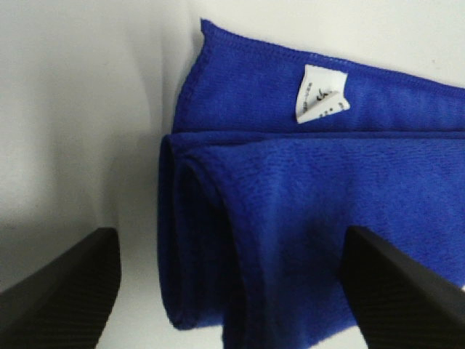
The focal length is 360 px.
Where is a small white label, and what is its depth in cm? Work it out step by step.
Pixel: (320, 94)
Edges: (322, 67), (322, 116)
Size in pixels = 116 − 67 = 49 px
Physical size ≈ 2.4 cm
Distance from the camera = focal length × physical size ÷ size in pixels = 360 × 2.4 ÷ 49 = 17.6 cm
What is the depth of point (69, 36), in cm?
12.8
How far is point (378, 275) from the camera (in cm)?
9.7
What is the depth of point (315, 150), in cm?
12.2
